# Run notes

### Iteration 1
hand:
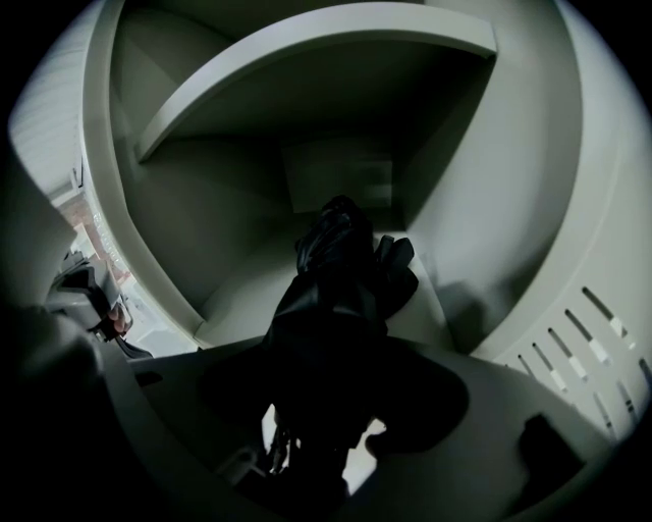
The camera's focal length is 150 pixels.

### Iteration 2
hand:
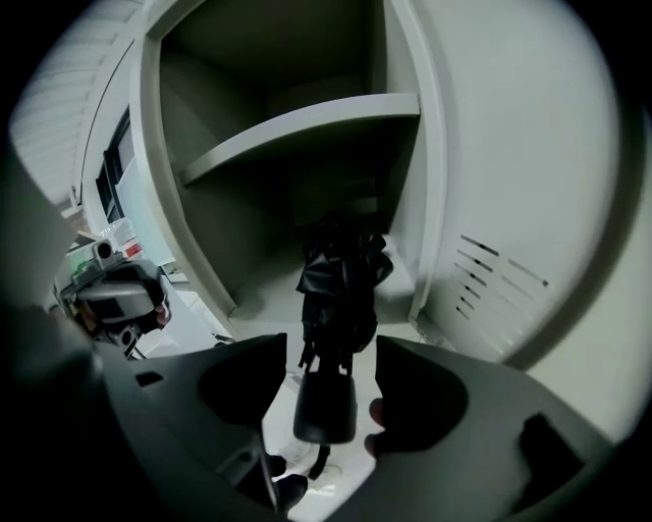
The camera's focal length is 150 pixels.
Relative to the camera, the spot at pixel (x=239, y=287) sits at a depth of 25 centimeters.
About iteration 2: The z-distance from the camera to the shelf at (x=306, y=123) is 11 centimeters.
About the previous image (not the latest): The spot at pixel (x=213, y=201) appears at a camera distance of 18 centimeters.
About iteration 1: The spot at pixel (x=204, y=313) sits 16 centimeters from the camera.
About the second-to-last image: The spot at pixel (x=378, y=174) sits 36 centimeters from the camera.
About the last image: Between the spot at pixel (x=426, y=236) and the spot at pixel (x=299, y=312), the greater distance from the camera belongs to the spot at pixel (x=299, y=312).
